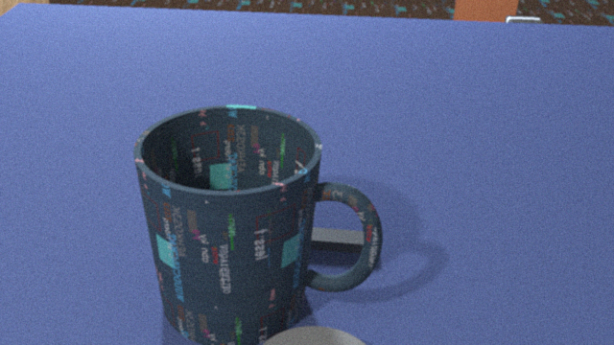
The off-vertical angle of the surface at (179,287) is 4 degrees.
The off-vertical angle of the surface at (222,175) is 4 degrees.
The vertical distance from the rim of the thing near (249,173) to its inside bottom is 95 millimeters.
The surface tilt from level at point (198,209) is 87 degrees.
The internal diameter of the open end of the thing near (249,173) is 90 millimeters.
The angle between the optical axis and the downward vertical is 59 degrees.
